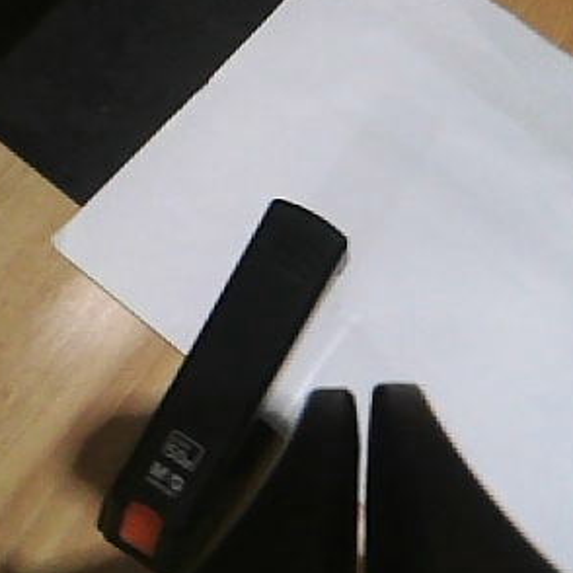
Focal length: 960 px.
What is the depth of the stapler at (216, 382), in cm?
34.1
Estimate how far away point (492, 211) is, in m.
0.427
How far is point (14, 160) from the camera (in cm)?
43.7
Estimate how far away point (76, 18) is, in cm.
45.1
